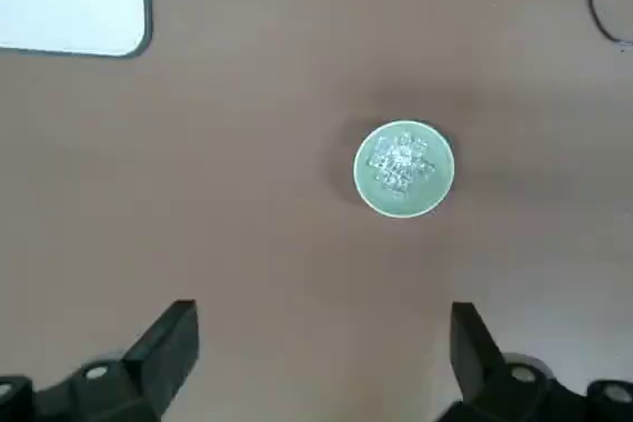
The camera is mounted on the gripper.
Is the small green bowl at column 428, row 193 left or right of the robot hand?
right
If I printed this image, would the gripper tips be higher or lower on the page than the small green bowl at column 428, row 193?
lower
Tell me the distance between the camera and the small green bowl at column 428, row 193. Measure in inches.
roughly 20.9 inches
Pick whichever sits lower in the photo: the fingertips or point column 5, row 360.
point column 5, row 360
